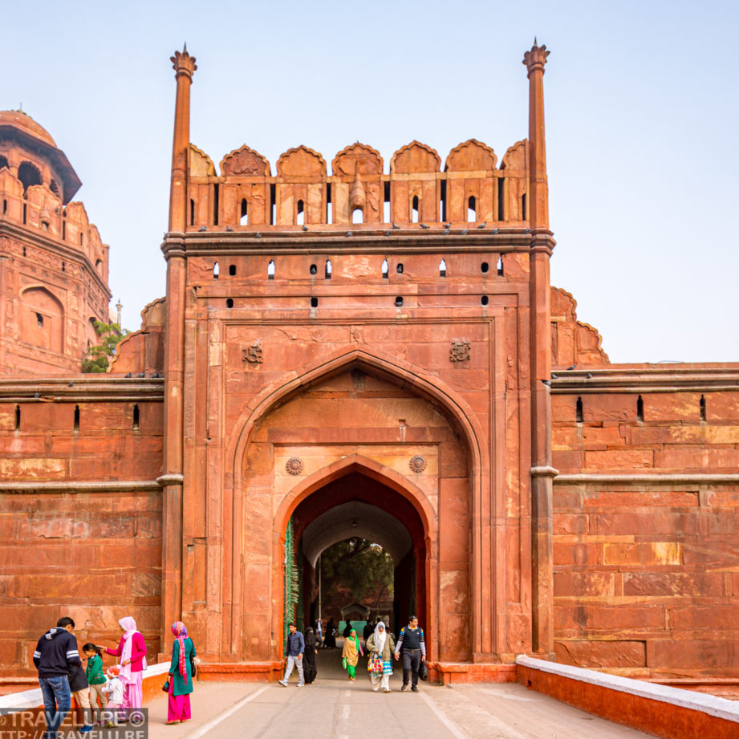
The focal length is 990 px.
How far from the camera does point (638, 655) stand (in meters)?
14.4

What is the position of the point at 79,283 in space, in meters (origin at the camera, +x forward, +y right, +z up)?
(31.42, -9.20, 2.73)

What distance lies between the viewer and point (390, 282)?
15.3 metres

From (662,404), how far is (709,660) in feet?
12.4

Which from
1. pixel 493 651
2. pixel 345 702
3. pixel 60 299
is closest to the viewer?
pixel 345 702

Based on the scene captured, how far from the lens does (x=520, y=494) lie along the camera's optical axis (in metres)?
14.6

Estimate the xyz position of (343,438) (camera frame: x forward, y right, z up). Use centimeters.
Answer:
(1524, -41, -106)

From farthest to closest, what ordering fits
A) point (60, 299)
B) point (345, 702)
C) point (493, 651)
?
point (60, 299) > point (493, 651) > point (345, 702)

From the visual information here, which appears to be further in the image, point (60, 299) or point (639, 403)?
point (60, 299)

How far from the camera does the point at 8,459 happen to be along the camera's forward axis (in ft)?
50.6

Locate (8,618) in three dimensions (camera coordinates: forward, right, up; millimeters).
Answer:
(14697, -5355, -3688)

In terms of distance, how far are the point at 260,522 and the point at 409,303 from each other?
13.2 feet

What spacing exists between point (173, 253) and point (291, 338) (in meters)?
2.26

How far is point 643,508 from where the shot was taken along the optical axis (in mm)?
14766

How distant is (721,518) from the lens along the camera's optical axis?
580 inches

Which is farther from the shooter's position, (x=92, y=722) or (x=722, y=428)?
(x=722, y=428)

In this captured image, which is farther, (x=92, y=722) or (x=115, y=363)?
(x=115, y=363)

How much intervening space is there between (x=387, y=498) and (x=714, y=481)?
19.3 feet

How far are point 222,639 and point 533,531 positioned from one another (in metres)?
4.76

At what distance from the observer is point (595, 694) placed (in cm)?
1010

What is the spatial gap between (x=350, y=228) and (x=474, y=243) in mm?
1953

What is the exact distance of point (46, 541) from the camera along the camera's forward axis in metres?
15.0

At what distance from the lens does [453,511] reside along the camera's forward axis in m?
15.1
